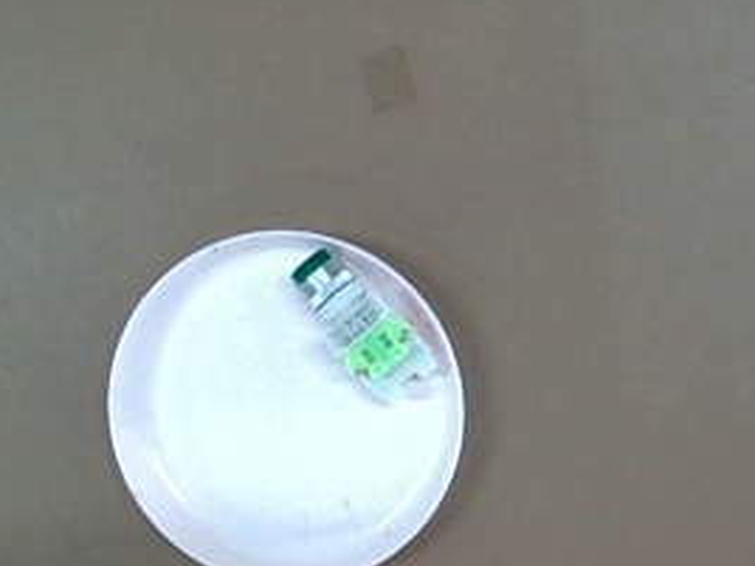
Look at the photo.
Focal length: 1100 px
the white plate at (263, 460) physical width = 185mm.
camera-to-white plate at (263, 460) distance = 581mm.
